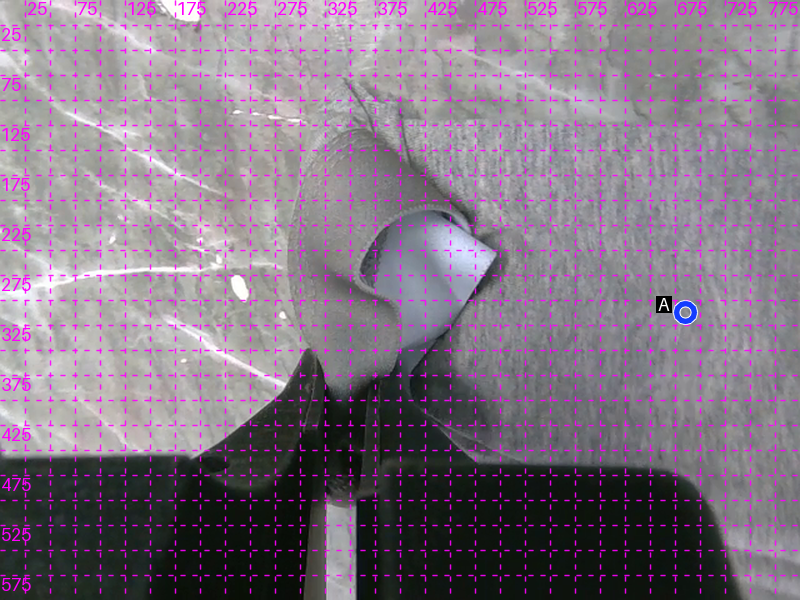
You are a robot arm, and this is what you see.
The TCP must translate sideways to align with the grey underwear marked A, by 7.4 cm to the right.
